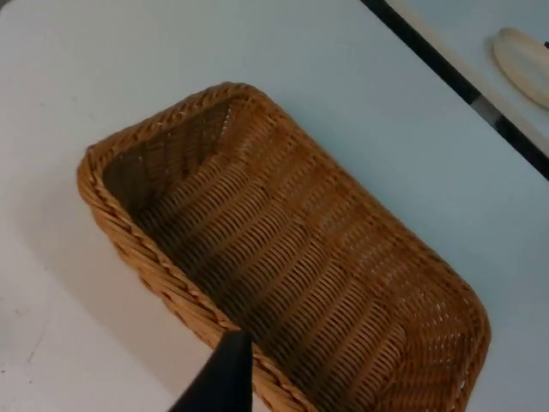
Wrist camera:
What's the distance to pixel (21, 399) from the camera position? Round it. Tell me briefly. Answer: Pixel (21, 399) is at a depth of 0.30 m.
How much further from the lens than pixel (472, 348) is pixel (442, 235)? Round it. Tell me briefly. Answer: Pixel (442, 235) is more remote from the camera than pixel (472, 348) by 0.16 m.
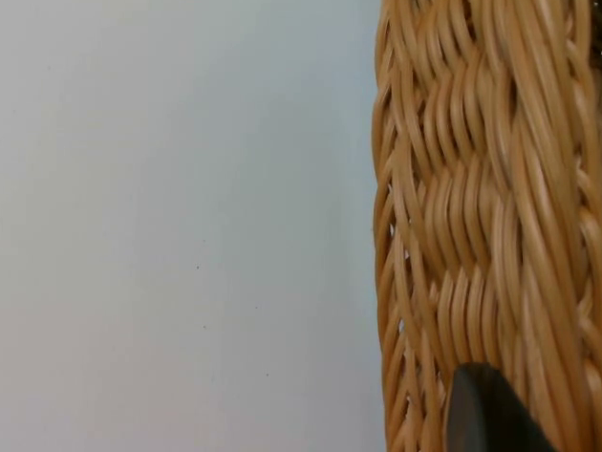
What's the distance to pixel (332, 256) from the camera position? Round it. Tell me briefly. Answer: Pixel (332, 256) is at a depth of 0.36 m.
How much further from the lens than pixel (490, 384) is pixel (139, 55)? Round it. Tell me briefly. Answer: Pixel (139, 55) is more remote from the camera than pixel (490, 384) by 0.23 m.
